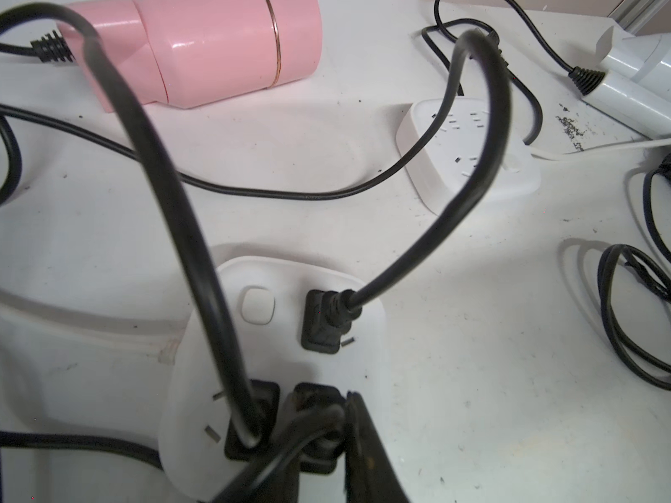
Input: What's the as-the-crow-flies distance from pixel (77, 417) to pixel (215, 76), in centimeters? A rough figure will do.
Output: Around 19cm.
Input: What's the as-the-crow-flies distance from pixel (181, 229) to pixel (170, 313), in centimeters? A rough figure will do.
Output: Around 12cm.
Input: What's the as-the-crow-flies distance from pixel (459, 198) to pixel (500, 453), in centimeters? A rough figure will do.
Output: Around 17cm.
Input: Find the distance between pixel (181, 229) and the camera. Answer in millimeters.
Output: Around 50mm.
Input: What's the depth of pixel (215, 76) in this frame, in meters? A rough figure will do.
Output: Around 0.18m.
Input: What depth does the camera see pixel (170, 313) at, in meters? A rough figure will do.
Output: Around 0.15m.
